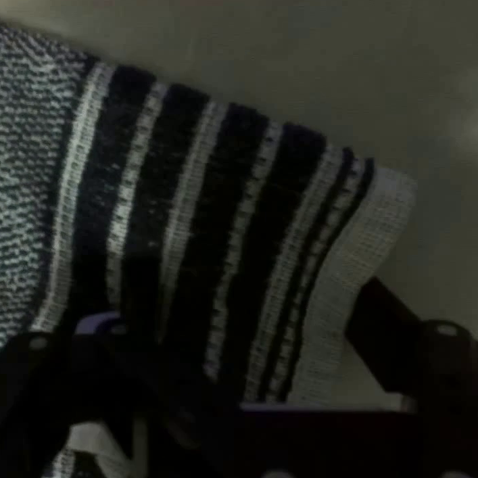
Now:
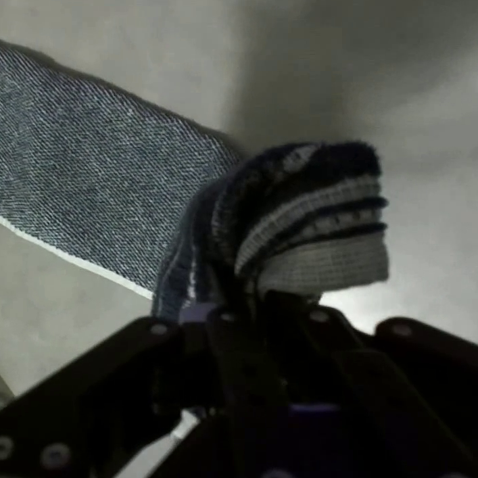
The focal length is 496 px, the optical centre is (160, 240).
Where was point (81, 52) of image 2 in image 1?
out of view
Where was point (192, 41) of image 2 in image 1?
out of view
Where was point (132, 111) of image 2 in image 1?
out of view
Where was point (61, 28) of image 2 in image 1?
out of view
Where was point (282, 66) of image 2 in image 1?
out of view
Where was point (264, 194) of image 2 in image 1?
moved
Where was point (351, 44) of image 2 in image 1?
out of view
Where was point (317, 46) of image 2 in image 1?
out of view
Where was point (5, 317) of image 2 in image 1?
out of view
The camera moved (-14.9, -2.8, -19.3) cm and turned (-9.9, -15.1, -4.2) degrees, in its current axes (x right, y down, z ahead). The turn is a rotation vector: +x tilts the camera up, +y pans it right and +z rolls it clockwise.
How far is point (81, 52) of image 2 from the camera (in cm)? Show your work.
Same point in image 1: out of view, so can't triangulate
Estimated depth ≈ 43.0 cm
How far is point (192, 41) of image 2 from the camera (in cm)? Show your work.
Same point in image 1: out of view, so can't triangulate
Estimated depth ≈ 39.5 cm
